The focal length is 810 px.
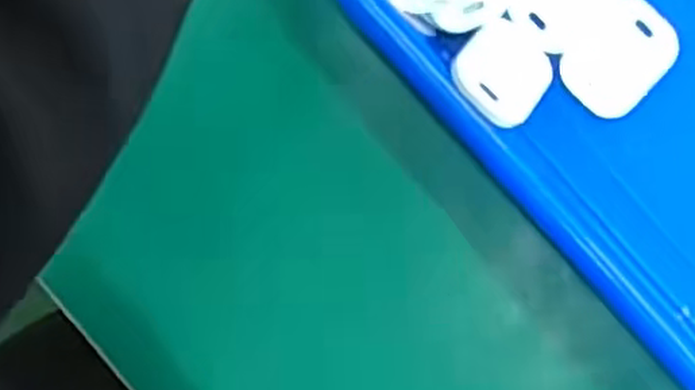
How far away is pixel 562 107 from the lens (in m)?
0.277

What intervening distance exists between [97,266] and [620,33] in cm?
19.4

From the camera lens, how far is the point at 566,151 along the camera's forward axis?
0.916 feet

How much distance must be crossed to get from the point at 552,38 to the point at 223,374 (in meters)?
0.165

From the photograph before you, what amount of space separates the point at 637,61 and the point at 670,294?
0.083 metres

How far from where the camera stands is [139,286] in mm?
285

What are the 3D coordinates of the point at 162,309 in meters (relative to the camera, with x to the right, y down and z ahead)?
(-0.063, 0.039, 0.289)

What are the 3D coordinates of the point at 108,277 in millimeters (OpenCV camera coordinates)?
(-80, 27, 281)

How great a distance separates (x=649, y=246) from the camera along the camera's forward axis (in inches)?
11.19

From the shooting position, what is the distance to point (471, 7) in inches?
10.43

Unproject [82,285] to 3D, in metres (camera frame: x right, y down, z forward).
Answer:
(-0.087, 0.029, 0.278)

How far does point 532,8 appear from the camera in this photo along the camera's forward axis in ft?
0.884

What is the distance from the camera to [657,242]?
0.937ft

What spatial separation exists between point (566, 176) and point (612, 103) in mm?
30

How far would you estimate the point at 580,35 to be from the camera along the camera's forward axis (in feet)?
0.893

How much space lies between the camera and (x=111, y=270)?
28.1cm

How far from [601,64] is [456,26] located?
53mm
